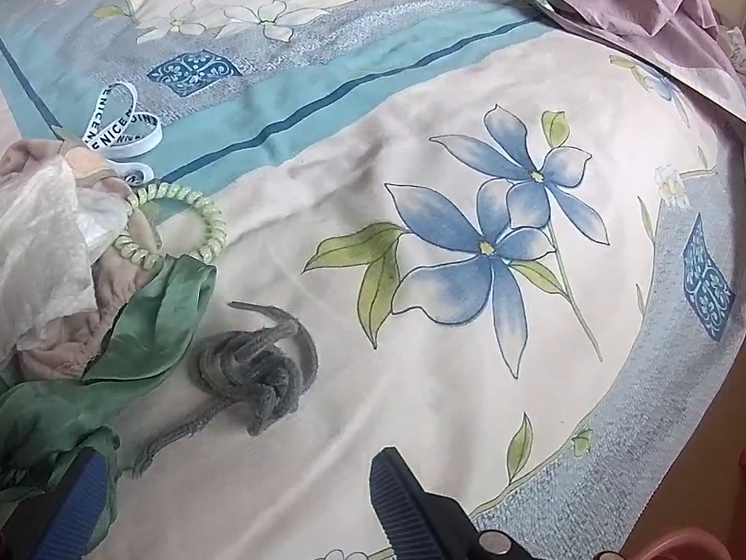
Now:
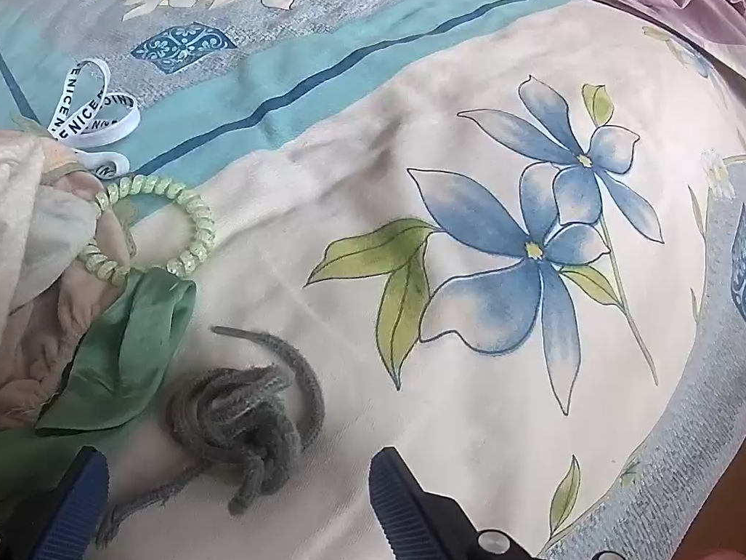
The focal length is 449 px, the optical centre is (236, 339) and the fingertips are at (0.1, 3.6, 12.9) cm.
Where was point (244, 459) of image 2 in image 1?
[260, 390]
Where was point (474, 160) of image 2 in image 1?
[440, 176]
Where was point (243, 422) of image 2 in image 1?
[258, 365]
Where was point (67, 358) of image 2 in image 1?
[108, 325]
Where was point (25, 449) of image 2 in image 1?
[72, 396]
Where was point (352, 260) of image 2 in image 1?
[339, 254]
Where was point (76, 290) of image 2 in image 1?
[115, 271]
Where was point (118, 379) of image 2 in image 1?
[153, 340]
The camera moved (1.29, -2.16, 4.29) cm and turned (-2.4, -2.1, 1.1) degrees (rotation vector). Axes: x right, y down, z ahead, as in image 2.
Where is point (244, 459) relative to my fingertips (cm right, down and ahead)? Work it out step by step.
Same point in image 1: (260, 390)
Lens distortion: small
Without the rotation = (260, 390) rotated by (2.4, 2.1, -1.1) degrees = (277, 371)
Parallax in y = 371 - 459 = -88 px
Pixels from centre = 371 - 339 = 32 px
Depth = (focal length * move down - pixels from centre * move ahead) / parallax = (449 * (-2.16) - 32 * 4.29) / (-88) = (-969.84 - 137.28) / (-88) = -1107.12 / (-88) = 12.6 cm
Right of the camera = (x - centre x) * depth / focal length = (244 - 236) * 12.6 / 449 = 0.2 cm
Down from the camera = (y - centre y) * depth / focal length = (459 - 339) * 12.6 / 449 = 3.4 cm
From the fingertips = (right, down, depth) - fingertips = (0.2, 3.4, 12.6) - (0.1, 3.6, 12.9) = (0.1, -0.2, -0.3) cm
Is that point where the fingertips would close? yes
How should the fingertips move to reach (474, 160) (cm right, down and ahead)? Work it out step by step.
Same point in image 1: (440, 176)
Lens distortion: too large to triangulate
Depth ≈ 18.0 cm
Right of the camera ≈ 11.4 cm
Down from the camera ≈ -8.5 cm
From the fingertips = (right, down, depth) - fingertips = (11.4, -8.5, 18.0) - (0.1, 3.6, 12.9) = (11.3, -12.1, 5.1) cm
Is that point where the fingertips would close? no
